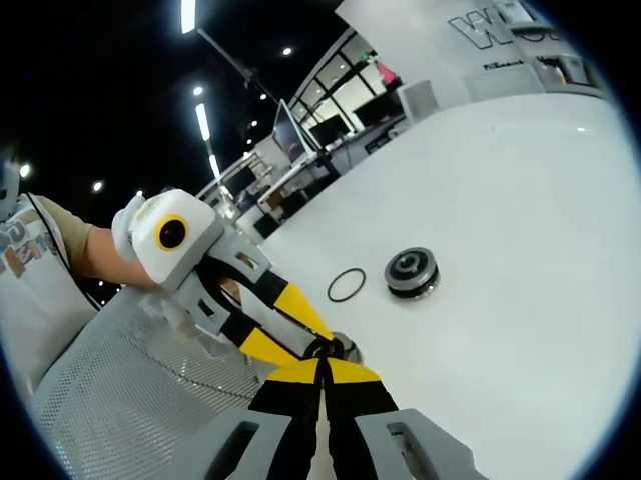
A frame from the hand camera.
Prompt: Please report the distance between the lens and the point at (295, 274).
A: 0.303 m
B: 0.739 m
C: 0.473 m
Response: A

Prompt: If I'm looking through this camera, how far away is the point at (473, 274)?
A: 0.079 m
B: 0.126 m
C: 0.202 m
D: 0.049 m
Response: B

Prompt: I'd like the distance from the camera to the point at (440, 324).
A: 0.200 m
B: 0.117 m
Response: B

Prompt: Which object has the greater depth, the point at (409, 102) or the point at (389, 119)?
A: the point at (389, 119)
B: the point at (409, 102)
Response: A

